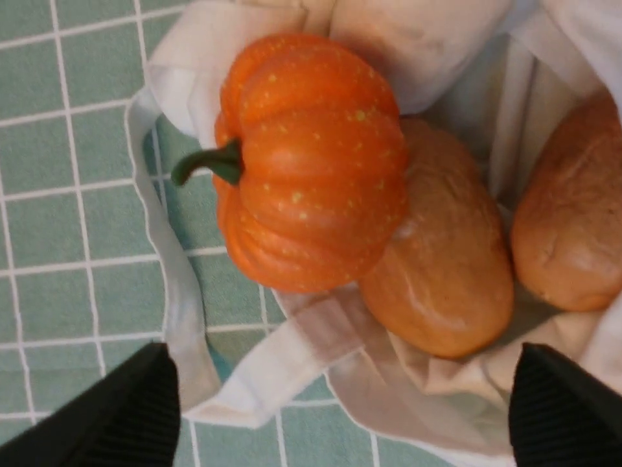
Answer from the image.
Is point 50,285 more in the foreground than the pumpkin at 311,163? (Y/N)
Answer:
N
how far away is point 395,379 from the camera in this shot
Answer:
22.8 cm
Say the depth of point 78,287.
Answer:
31.8 cm
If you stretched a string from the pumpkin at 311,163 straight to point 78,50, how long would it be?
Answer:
19.5 cm
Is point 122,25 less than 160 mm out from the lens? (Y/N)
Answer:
N
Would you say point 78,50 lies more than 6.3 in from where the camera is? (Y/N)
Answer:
Y
